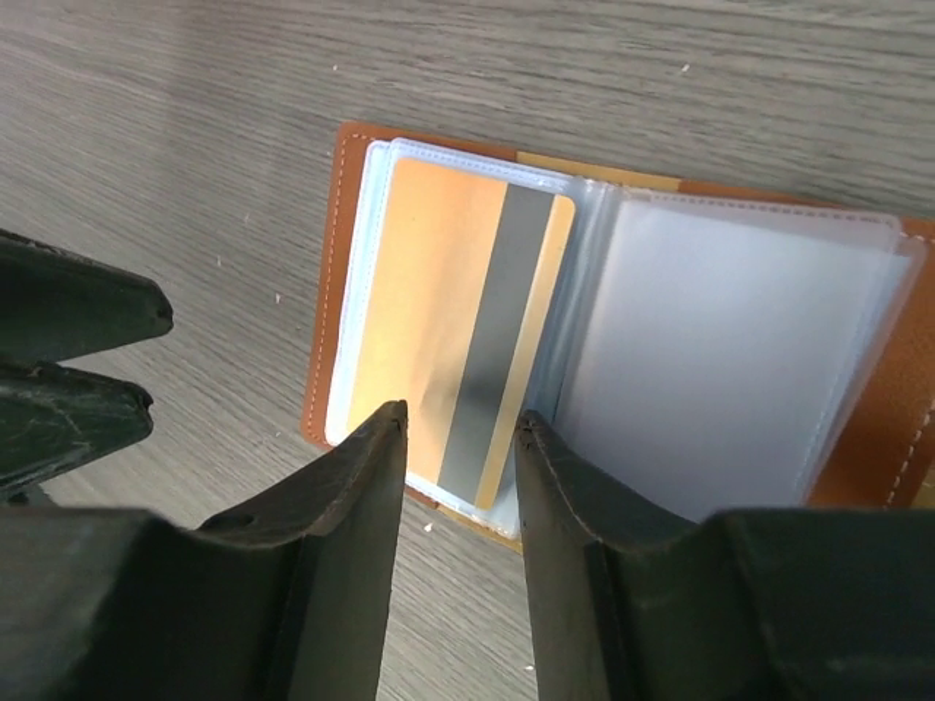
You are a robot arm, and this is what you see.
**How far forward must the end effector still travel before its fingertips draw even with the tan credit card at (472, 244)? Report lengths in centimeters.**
3.3

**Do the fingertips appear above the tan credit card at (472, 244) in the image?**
no

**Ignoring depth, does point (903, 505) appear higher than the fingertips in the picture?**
no

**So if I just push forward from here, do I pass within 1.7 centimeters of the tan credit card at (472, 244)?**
no

